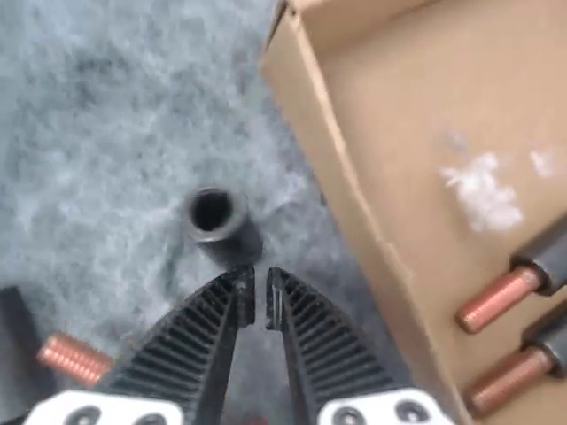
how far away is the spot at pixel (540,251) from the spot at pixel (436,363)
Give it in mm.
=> Roughly 67 millimetres
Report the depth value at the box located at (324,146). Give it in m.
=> Roughly 0.110 metres
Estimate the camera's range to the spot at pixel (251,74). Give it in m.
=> Roughly 0.140 metres
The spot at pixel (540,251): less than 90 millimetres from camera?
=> No
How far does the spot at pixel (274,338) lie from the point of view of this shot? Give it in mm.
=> Roughly 136 millimetres
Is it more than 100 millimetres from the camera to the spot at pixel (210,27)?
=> Yes
